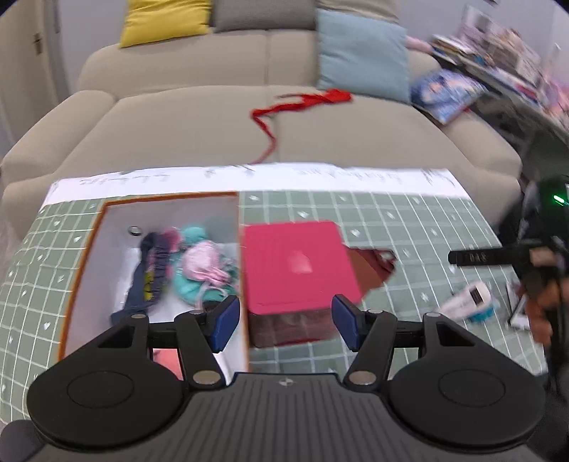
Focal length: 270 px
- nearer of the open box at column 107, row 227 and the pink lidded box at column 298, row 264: pink lidded box
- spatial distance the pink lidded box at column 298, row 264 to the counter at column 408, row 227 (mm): 330
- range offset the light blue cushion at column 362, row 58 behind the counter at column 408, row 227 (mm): 398
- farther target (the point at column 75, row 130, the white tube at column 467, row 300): point at column 75, row 130
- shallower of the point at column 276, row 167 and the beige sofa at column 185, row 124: point at column 276, row 167
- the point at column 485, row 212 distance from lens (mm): 818
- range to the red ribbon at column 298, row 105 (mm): 791
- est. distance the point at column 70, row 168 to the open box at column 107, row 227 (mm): 496
